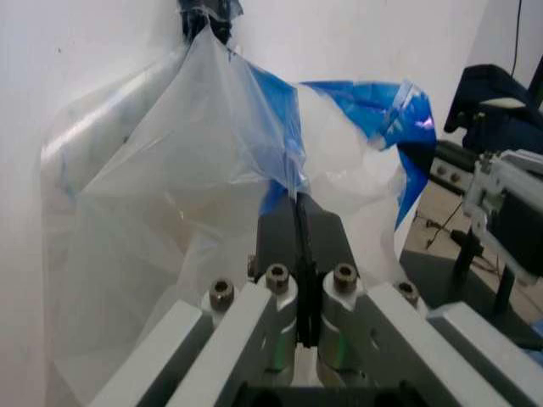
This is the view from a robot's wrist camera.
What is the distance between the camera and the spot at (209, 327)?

7.9 centimeters.

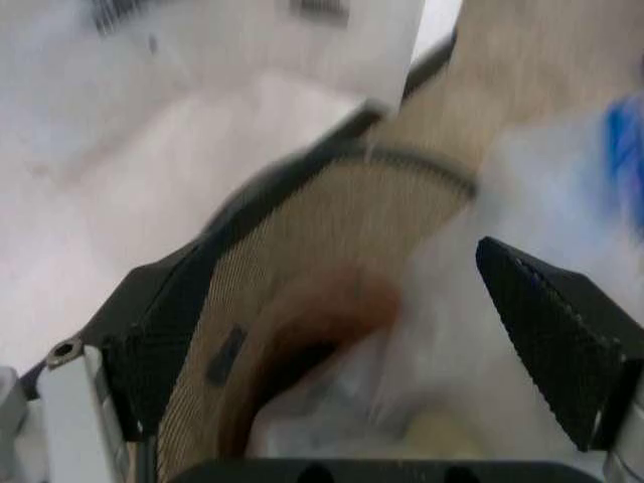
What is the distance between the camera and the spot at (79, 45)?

21.1 centimeters.

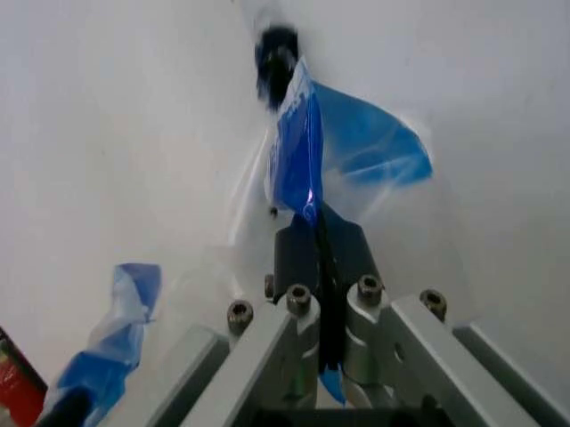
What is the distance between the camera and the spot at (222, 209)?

41.6 centimeters.

